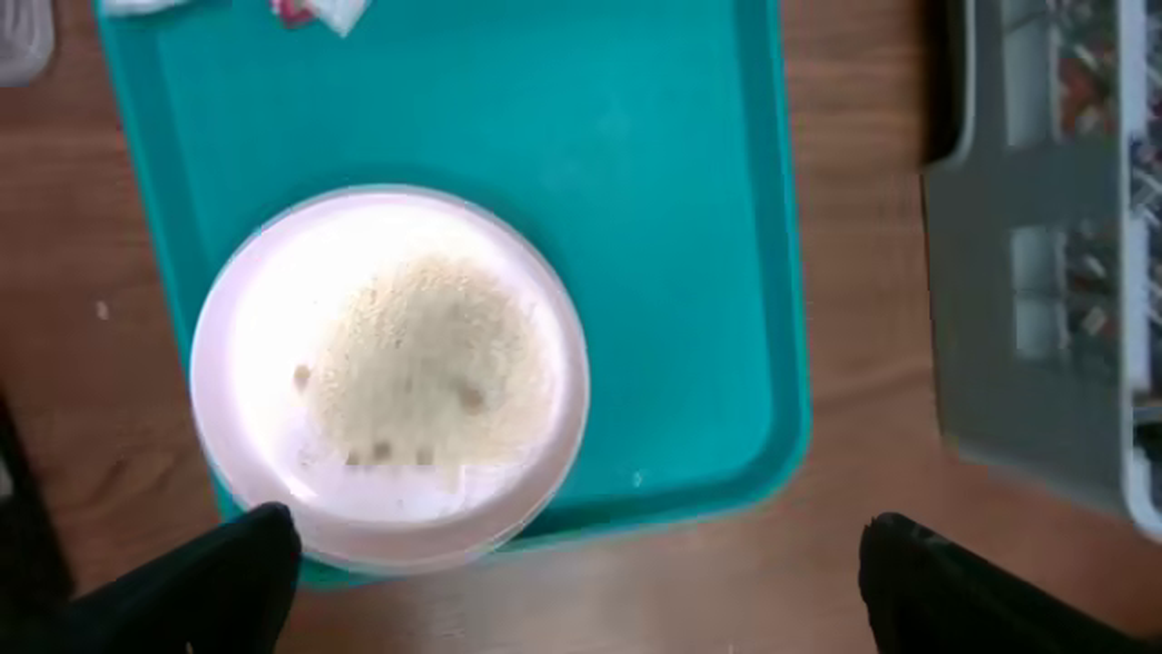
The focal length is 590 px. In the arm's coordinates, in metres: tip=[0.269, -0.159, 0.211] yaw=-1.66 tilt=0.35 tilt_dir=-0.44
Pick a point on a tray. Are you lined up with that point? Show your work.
Tray: pixel (583, 111)
Spot straight below the gripper: (529, 346)
Error right in the image ≈ 0.028 m
Error up in the image ≈ 0.117 m
Image right, in the arm's axes = (cos(yaw), sin(yaw)) = (cos(-1.66), sin(-1.66)) = (-0.089, -0.996)
Image up, in the arm's axes = (-sin(yaw), cos(yaw)) = (0.996, -0.089)
Move = error right × image right + error up × image up = 0.028 × (-0.089, -0.996) + 0.117 × (0.996, -0.089) = (0.114, -0.038) m
Target = tip + move = (0.269, -0.159) + (0.114, -0.038) = (0.383, -0.197) m
Distance to move = √(0.114² + (-0.038)²) = 0.120 m
Lined up (within 0.02 m)? 0.120 ≥ 0.02, so no
